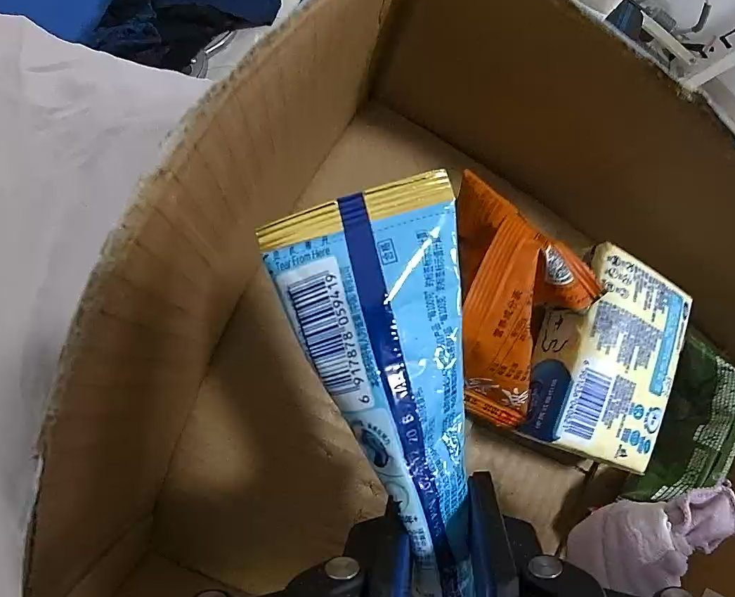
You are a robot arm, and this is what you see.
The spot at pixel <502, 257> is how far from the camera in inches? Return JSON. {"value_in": 5.6}
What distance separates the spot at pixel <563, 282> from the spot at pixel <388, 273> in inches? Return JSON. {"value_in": 4.2}
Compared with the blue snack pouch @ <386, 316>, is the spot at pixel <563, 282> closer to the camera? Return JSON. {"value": false}
